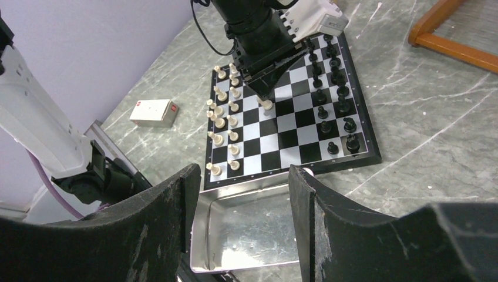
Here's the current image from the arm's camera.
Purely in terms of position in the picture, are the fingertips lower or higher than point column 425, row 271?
Higher
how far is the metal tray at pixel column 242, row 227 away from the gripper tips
~26.9 cm
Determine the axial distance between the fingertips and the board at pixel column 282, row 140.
~18.6 cm
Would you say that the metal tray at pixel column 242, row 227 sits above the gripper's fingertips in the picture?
No
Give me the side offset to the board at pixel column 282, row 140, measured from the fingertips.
Right 5.3 cm
